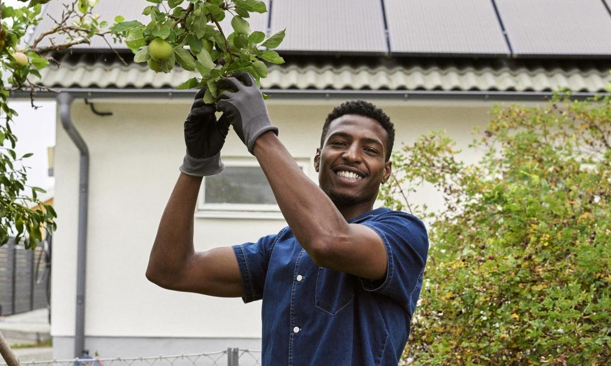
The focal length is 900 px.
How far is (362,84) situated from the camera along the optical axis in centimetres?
794

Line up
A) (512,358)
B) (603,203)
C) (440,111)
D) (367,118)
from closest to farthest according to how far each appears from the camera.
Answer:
(367,118), (512,358), (603,203), (440,111)

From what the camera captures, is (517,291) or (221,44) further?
(517,291)

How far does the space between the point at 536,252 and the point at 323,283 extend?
1830 mm

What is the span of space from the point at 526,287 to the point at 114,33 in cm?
213

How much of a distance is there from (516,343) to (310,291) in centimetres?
153

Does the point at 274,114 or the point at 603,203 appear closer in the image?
the point at 603,203

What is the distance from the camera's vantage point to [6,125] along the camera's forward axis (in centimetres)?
312

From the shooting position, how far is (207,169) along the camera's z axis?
2205 millimetres

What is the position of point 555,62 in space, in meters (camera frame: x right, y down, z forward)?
(2.31, -1.11, 8.44)

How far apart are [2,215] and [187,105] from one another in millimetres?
5210

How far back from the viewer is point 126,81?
7940 millimetres

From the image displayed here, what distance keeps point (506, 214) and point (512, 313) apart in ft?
3.24

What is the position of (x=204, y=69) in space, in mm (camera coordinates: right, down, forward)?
(-219, -246, 1960)

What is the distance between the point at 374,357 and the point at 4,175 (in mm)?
1731

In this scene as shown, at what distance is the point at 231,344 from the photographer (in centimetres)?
821

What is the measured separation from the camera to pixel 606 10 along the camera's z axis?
28.8 feet

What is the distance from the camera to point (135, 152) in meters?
8.39

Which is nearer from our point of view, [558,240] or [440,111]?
[558,240]

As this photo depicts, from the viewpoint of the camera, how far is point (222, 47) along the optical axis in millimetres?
2021

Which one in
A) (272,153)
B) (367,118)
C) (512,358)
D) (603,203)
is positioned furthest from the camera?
(603,203)

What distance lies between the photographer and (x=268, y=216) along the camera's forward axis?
326 inches

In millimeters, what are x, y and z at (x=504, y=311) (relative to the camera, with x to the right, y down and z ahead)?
(766, 496, 3463)
